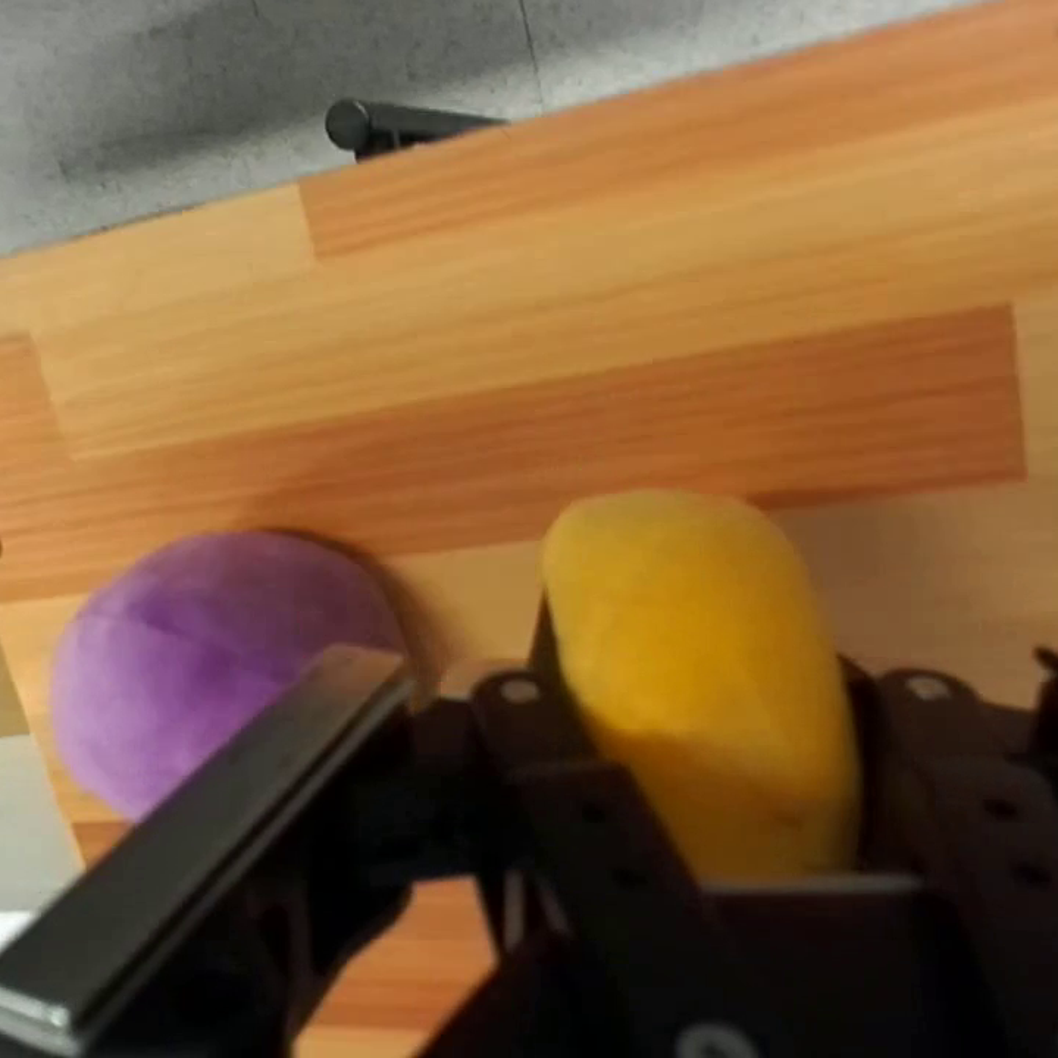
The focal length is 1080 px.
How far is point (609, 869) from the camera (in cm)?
9.0
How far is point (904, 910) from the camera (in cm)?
8.8
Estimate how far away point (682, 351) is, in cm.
19.4
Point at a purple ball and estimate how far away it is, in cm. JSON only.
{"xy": [200, 634], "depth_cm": 18.5}
